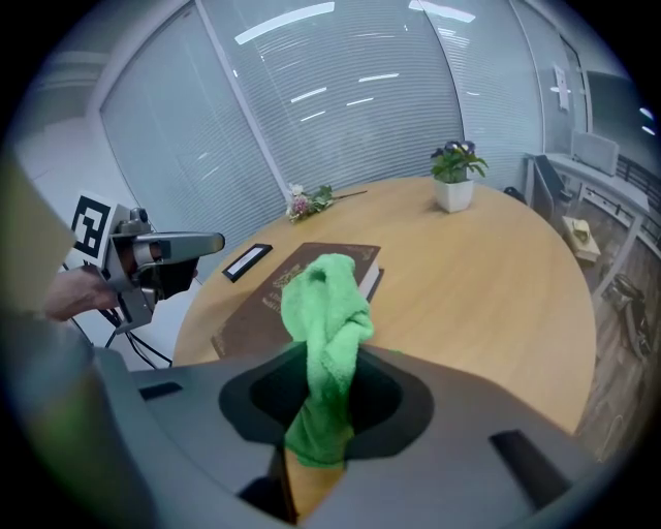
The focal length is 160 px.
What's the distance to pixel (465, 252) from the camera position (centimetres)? 19.5 centimetres
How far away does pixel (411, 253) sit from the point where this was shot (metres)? 0.237 metres
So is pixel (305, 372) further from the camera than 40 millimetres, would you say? yes
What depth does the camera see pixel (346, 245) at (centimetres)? 23.1 centimetres
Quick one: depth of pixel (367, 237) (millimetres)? 320 millimetres
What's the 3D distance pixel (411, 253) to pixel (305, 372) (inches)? 9.0 inches
